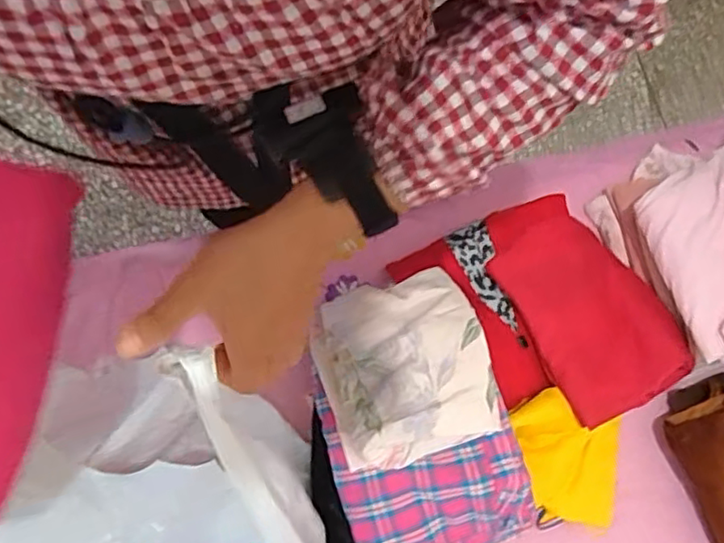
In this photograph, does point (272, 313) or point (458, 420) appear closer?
point (272, 313)

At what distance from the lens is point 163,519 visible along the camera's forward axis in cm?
55.7

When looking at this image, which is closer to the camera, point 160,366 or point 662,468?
point 160,366

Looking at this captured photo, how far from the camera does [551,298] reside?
2.204 ft

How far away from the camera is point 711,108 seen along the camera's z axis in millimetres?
1371

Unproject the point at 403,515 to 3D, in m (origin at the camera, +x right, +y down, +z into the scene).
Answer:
(0.041, 0.241, 0.627)

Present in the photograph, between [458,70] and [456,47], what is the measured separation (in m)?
0.019

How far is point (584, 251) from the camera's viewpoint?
0.726 m

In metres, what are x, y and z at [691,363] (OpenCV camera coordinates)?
(0.361, 0.100, 0.673)

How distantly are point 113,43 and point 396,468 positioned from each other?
45.7 cm

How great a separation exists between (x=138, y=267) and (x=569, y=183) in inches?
22.04

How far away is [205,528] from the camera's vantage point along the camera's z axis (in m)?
0.526

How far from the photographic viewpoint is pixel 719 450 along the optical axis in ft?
2.125

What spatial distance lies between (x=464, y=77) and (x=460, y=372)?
1.154 ft

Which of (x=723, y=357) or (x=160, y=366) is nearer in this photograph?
(x=160, y=366)

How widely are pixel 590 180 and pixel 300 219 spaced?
56.3cm

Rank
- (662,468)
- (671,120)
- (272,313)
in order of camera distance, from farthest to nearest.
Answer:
(671,120) > (662,468) > (272,313)

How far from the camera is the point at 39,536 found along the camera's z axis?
1.762 ft

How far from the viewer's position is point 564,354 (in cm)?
65.5

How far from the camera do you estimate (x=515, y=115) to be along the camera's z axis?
13.75 inches

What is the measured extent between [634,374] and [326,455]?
1.117ft

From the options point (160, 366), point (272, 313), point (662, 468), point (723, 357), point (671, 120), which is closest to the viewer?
point (272, 313)

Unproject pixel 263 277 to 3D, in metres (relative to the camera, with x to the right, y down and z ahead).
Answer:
(-0.057, 0.003, 0.375)
